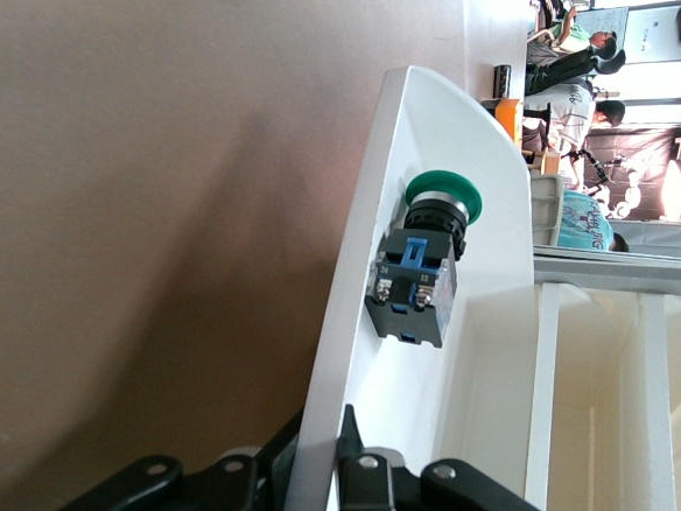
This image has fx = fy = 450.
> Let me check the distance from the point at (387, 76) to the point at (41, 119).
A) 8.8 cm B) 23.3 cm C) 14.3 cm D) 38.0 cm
C)
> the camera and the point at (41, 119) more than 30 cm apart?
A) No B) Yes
A)
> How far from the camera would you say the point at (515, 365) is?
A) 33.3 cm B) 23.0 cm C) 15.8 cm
A)
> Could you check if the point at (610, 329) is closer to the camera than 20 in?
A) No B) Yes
B)
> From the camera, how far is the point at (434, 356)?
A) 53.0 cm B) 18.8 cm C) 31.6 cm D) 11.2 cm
C)
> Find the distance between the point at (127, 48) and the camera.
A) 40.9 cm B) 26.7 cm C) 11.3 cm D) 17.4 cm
D)
